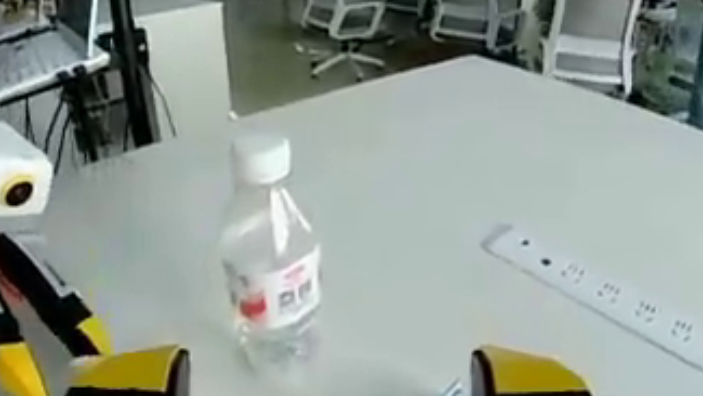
Operator: Tapping the white power strip on its left side as the camera sees it: will that move the white power strip away from the bottle located at <269, 249>?
Robot: Yes
Operator: For someone standing across from the camera and looking straight back at it, is the white power strip to the right or left of the bottle located at <269, 249>?
Robot: Left
